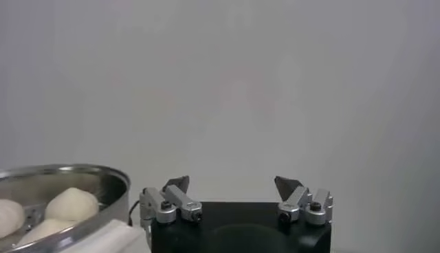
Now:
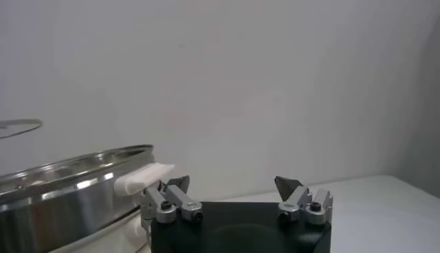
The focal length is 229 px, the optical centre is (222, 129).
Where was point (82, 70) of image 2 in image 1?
[88, 54]
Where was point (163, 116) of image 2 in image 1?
[163, 128]
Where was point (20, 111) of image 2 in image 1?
[17, 82]
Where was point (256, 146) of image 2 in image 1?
[258, 190]
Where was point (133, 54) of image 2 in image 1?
[147, 51]
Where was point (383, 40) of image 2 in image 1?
out of view
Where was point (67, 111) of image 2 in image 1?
[64, 94]
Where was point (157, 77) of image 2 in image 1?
[167, 83]
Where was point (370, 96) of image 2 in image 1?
[412, 172]
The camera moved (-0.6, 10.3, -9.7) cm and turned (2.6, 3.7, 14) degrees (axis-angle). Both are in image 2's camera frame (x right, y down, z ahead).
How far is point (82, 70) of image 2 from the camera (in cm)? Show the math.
In image 1: (88, 54)
Lens distortion: small
With the camera's turn undone = (88, 54) rotated by (-2.6, -3.7, -14) degrees = (55, 100)
Shift in y = 100 - 70 = 30 px
Pixels from centre = 100 - 129 = -29 px
Depth = (focal length · move down - pixels from centre · move ahead) / shift = (229 · 10.3 - (-29) · (-9.7)) / 30 = (2358.7 - 281.3) / 30 = 2077.4 / 30 = 69.2 cm
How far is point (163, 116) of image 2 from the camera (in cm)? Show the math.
In image 1: (163, 128)
Lens distortion: small
With the camera's turn undone = (163, 128) rotated by (-2.6, -3.7, -14) degrees = (150, 155)
Shift in y = 155 - 116 = 39 px
Pixels from centre = 155 - 129 = 26 px
Depth = (focal length · move down - pixels from centre · move ahead) / shift = (229 · 10.3 - 26 · (-9.7)) / 39 = (2358.7 - (-252.2)) / 39 = 2610.9 / 39 = 66.9 cm
